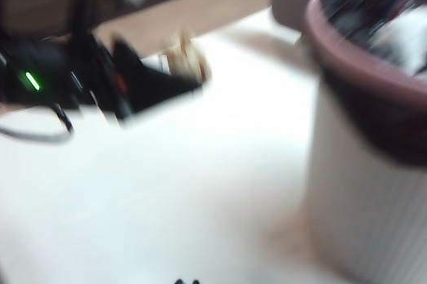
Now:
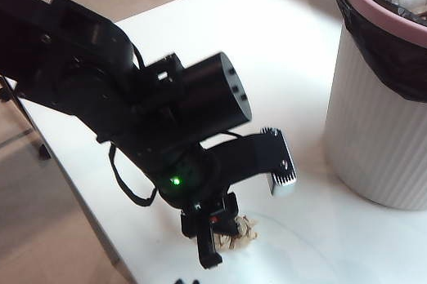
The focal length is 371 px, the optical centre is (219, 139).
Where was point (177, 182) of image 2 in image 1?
moved
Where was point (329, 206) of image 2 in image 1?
out of view
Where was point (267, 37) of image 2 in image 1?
[239, 95]
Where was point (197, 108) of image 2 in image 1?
moved
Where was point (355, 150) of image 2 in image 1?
[341, 221]
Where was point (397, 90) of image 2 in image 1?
[383, 155]
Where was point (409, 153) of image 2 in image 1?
[403, 226]
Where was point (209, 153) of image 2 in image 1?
moved
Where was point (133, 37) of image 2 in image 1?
hidden
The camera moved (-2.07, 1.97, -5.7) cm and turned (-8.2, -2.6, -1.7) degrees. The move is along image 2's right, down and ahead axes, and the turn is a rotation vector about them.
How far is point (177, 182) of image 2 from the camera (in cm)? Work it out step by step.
Match in image 1: it moved, so can't triangulate
Depth by eye ≈ 32.6 cm
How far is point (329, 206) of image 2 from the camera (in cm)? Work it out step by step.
Match in image 1: out of view, so can't triangulate
Depth by eye ≈ 47.7 cm
